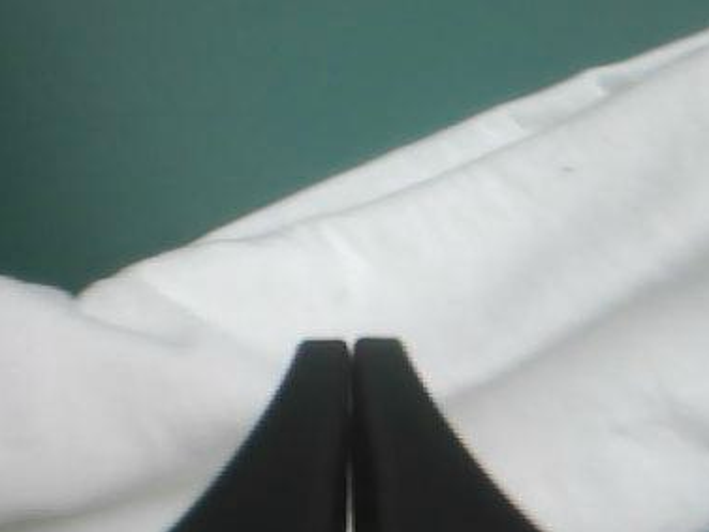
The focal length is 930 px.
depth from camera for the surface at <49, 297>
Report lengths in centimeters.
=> 23.6 centimeters.
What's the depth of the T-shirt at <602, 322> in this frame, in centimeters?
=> 25.8 centimeters.
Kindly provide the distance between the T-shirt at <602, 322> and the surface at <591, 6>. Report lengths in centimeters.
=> 9.4 centimeters.
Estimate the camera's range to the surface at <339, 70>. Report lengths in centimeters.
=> 25.6 centimeters.
